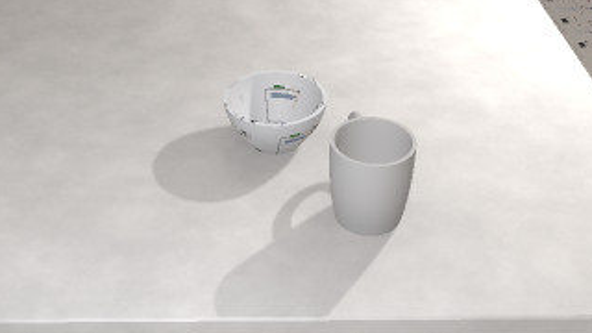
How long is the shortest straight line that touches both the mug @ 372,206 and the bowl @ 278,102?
29 millimetres.
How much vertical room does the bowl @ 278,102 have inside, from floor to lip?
46 millimetres.
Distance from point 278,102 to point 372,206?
203 millimetres.
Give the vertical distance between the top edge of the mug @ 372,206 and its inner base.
78 millimetres.
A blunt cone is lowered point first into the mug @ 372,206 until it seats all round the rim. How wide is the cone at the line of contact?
65 millimetres.
